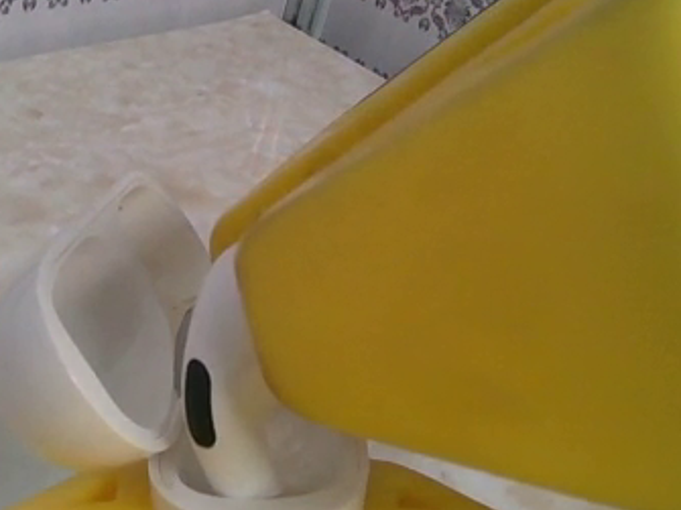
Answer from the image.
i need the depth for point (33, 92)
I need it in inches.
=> 24.1 inches or so.
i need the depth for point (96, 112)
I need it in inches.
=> 24.3 inches or so.
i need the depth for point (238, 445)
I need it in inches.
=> 2.9 inches or so.
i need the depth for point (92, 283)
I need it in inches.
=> 3.2 inches or so.
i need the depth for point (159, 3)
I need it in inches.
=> 30.1 inches or so.
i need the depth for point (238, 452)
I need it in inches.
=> 2.9 inches or so.
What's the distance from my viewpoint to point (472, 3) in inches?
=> Roughly 32.5 inches.
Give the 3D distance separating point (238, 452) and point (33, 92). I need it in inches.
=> They're about 23.9 inches apart.
